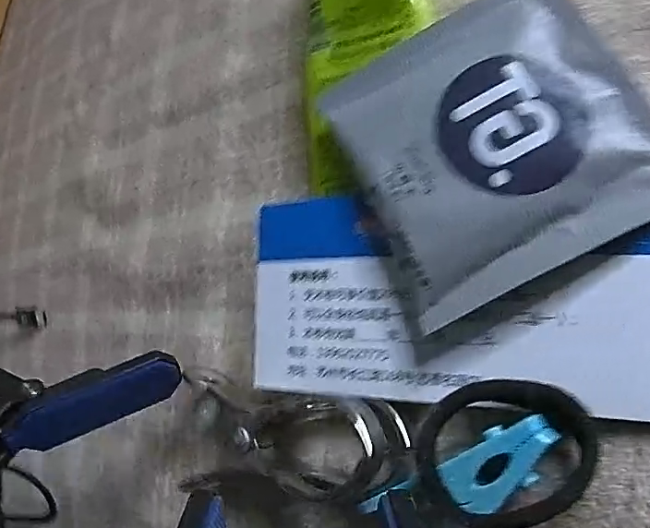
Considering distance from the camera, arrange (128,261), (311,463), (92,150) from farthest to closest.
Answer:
(92,150)
(128,261)
(311,463)

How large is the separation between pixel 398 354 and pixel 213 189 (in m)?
0.102

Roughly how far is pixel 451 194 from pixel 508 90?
30 millimetres

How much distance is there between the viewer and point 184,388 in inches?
8.10

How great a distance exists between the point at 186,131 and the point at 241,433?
0.406ft

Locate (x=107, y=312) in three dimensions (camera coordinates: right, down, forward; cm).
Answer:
(-9.9, 2.1, 24.8)

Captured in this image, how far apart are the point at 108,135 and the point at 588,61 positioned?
228 mm

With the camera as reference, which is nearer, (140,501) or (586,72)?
(586,72)

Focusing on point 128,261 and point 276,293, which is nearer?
point 276,293

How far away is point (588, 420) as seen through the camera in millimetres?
114

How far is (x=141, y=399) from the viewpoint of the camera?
17.7 cm

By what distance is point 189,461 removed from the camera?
19.8 centimetres

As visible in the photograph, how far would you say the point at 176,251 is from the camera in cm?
22.0

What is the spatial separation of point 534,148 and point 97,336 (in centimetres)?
20.8

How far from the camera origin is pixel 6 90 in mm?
398

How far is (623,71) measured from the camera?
0.120m

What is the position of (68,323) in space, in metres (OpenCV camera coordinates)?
(-0.131, 0.028, 0.271)

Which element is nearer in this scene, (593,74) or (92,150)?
(593,74)

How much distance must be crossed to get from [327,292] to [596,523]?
0.094 meters

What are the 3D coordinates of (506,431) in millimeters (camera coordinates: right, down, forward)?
(42, 37, 122)

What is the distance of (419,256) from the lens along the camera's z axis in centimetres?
13.5

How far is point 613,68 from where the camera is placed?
0.121 metres

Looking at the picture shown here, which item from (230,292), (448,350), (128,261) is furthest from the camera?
(128,261)
